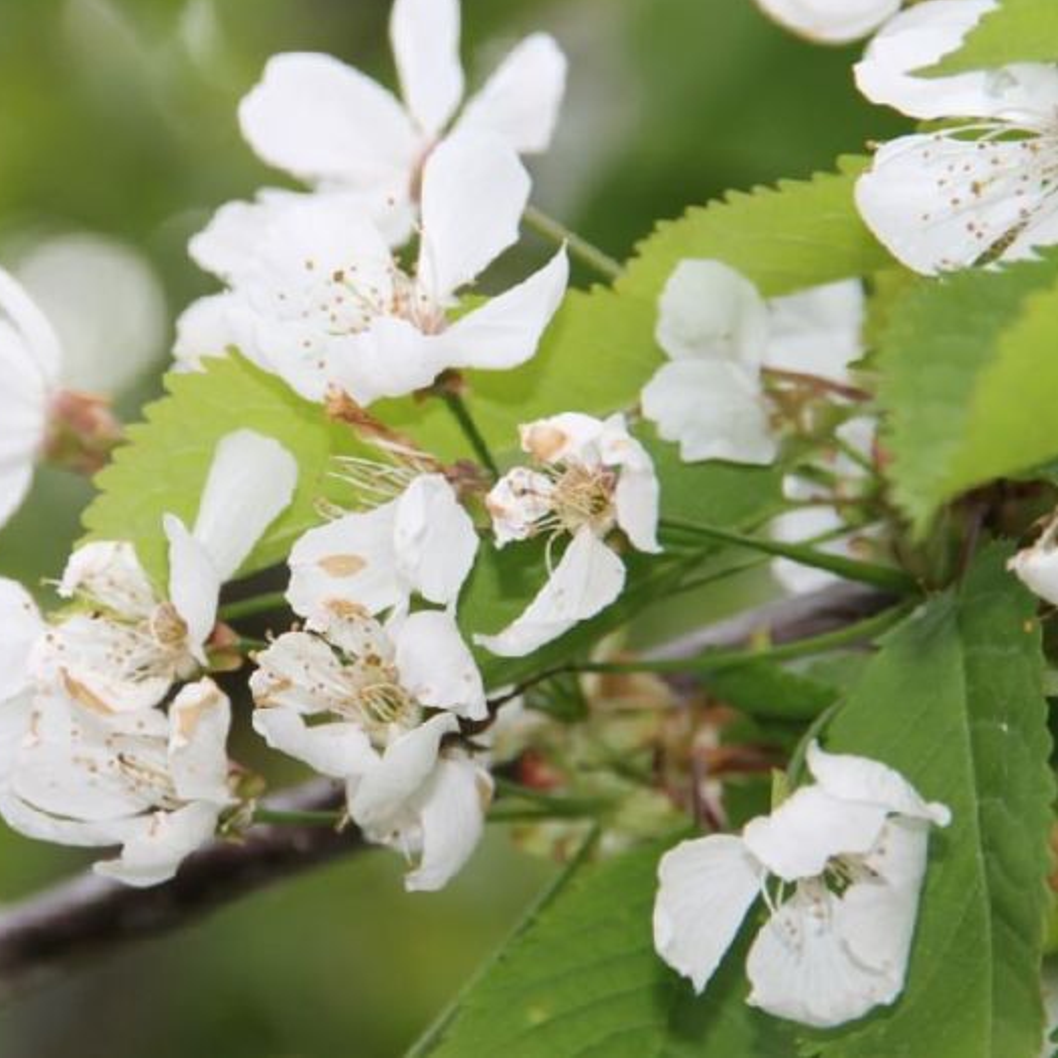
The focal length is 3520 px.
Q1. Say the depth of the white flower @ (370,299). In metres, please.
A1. 0.247 m.

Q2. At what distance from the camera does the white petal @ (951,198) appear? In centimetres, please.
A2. 23.4 cm.

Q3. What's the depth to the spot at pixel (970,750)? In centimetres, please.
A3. 23.6 cm.

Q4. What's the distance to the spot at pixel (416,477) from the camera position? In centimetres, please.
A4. 23.9 cm.

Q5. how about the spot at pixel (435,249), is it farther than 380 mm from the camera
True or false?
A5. False.

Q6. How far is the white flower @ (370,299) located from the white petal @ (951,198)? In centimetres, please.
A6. 4.1 cm.

